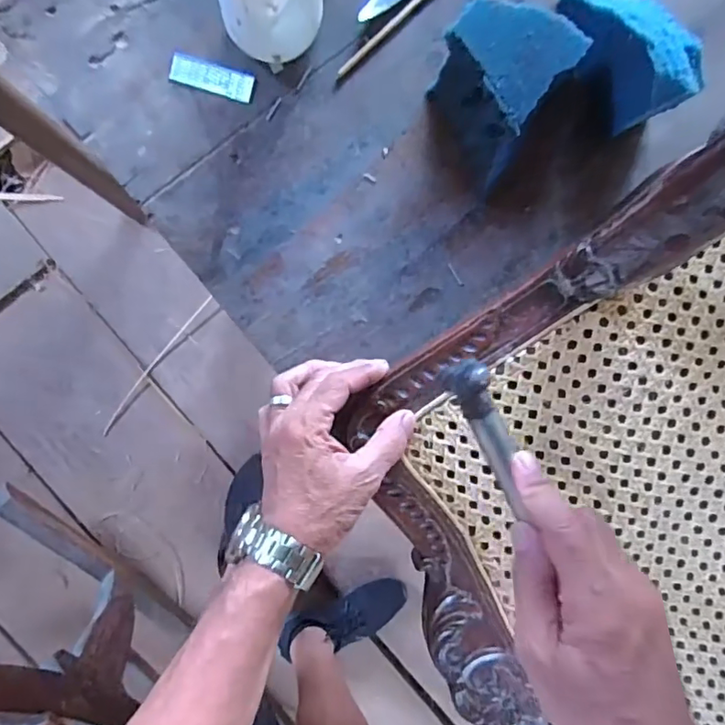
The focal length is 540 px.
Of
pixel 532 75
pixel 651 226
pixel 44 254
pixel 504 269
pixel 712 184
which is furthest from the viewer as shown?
pixel 44 254

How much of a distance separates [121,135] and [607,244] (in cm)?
35.2

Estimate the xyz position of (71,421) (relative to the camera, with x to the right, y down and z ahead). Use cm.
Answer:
(-56.7, 11.7, 105.1)

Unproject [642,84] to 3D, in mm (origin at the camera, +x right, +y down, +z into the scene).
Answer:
(193, -190, 382)

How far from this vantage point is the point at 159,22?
41.1 centimetres

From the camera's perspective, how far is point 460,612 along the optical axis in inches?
16.41

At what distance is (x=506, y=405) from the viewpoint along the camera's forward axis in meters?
0.407

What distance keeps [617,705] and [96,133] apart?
485mm

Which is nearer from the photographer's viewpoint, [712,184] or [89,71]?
[712,184]

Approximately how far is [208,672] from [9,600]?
3.276 feet

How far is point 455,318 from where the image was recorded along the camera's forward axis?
438 millimetres

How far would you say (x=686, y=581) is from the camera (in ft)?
1.387

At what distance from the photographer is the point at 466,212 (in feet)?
1.432

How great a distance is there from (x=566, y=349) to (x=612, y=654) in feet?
0.714

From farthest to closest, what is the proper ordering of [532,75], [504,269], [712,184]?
[504,269], [532,75], [712,184]

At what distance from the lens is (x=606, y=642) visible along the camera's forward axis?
0.252 m

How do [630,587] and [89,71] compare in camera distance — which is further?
[89,71]

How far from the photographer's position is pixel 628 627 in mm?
252

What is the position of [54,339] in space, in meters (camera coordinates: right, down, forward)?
(-0.599, -0.042, 1.052)

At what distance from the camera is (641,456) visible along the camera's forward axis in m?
0.414

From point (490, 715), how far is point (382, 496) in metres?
0.203

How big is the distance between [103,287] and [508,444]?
38.24 inches

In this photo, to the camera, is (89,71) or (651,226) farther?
(89,71)
